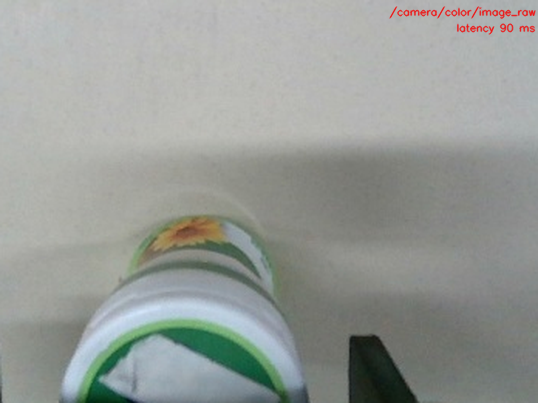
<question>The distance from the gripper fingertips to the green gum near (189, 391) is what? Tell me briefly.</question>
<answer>Around 2.9 centimetres, I'd say.</answer>
